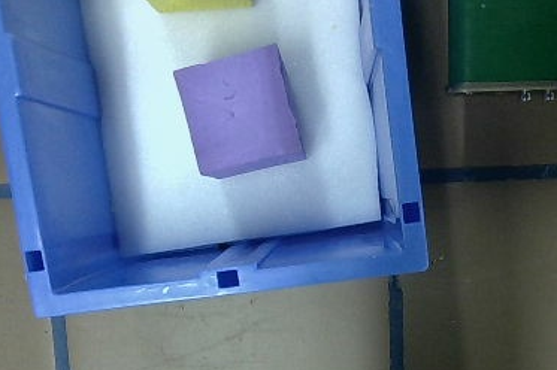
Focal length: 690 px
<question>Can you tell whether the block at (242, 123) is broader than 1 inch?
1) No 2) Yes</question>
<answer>2</answer>
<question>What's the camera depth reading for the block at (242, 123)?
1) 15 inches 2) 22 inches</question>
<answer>1</answer>
